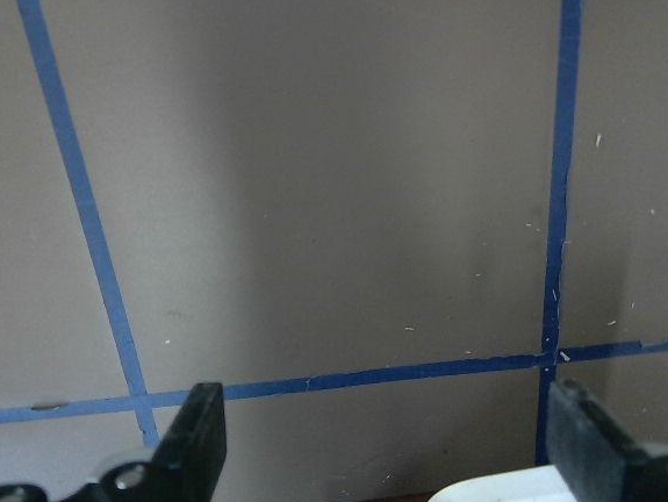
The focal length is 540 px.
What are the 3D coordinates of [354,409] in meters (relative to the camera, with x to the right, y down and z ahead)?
(0.013, 0.095, 0.325)

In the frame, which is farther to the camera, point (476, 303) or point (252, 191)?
point (476, 303)

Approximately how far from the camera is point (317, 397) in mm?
322

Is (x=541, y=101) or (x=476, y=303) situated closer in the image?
(x=541, y=101)

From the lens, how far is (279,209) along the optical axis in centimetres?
28.0

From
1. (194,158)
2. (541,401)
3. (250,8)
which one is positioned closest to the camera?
(250,8)

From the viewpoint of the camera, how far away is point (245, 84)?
0.258 meters

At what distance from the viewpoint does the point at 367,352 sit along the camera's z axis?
0.311 meters

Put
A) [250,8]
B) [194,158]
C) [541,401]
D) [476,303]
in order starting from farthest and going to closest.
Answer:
[541,401] → [476,303] → [194,158] → [250,8]

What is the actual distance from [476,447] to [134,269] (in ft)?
0.757

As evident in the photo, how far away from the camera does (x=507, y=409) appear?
0.328 meters

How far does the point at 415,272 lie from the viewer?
0.294 m

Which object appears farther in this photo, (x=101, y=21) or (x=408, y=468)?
(x=408, y=468)

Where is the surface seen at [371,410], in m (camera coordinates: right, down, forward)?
(0.022, 0.096, 0.326)

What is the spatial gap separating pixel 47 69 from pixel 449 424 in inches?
11.36

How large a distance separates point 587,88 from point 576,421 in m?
0.195

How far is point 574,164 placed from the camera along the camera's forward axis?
27.4cm

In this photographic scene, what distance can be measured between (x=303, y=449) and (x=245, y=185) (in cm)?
16.8

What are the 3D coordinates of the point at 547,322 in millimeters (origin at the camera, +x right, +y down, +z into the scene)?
(122, 41, 307)

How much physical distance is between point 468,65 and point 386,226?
0.288 feet

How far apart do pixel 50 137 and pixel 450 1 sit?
0.653 feet

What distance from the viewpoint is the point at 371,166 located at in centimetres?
27.3

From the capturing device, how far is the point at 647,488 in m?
0.088
